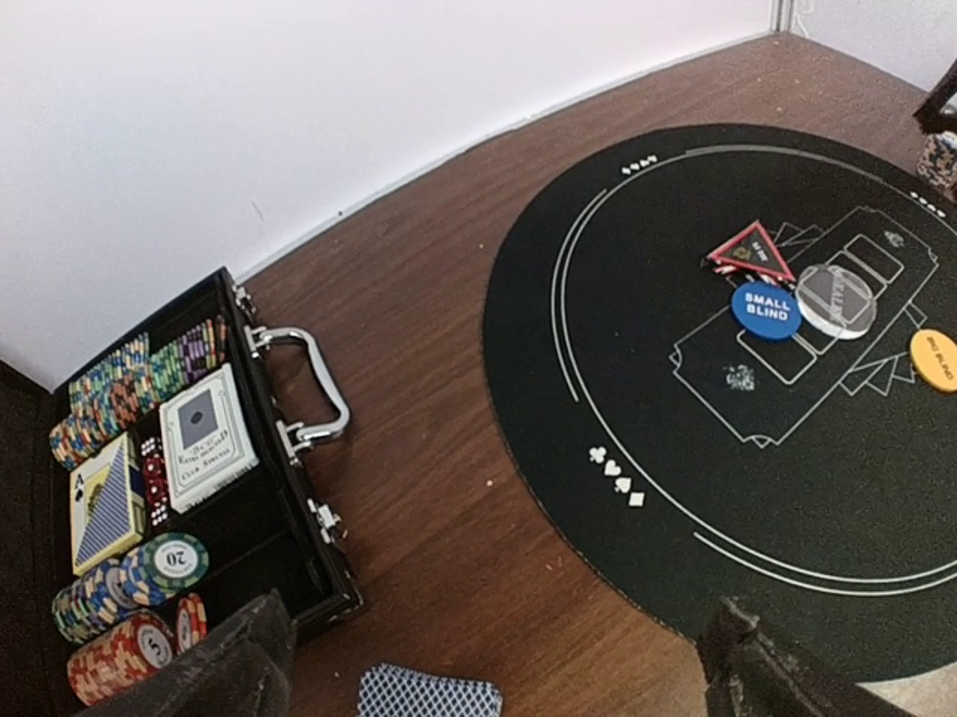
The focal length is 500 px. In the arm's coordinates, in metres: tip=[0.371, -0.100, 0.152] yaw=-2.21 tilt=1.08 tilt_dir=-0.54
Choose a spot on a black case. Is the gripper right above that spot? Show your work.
Black case: pixel (271, 537)
Going straight down, the gripper lands at: (550, 670)
Error right in the picture ≈ -0.144 m
Error up in the picture ≈ 0.061 m
Picture right, in the arm's axes = (cos(yaw), sin(yaw)) = (cos(-2.21), sin(-2.21)) = (-0.597, -0.803)
Picture up, in the arm's axes = (-sin(yaw), cos(yaw)) = (0.803, -0.597)
Move = error right · picture right + error up · picture up = -0.144 · (-0.597, -0.803) + 0.061 · (0.803, -0.597) = (0.135, 0.079) m
New position = tip + move = (0.371, -0.100) + (0.135, 0.079) = (0.506, -0.021) m
Distance to move = √(0.135² + 0.079²) = 0.156 m
Lined up (within 0.02 m)? 0.156 ≥ 0.02, so no
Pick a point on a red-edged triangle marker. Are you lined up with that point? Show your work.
Red-edged triangle marker: pixel (749, 250)
Going straight down, the gripper lands at: (550, 670)
Error right in the picture ≈ 0.157 m
Error up in the picture ≈ 0.245 m
Picture right, in the arm's axes = (cos(yaw), sin(yaw)) = (cos(-2.21), sin(-2.21)) = (-0.597, -0.803)
Picture up, in the arm's axes = (-sin(yaw), cos(yaw)) = (0.803, -0.597)
Move = error right · picture right + error up · picture up = 0.157 · (-0.597, -0.803) + 0.245 · (0.803, -0.597) = (0.103, -0.272) m
New position = tip + move = (0.371, -0.100) + (0.103, -0.272) = (0.474, -0.372) m
Distance to move = √(0.103² + (-0.272)²) = 0.291 m
Lined up (within 0.02 m)? 0.291 ≥ 0.02, so no
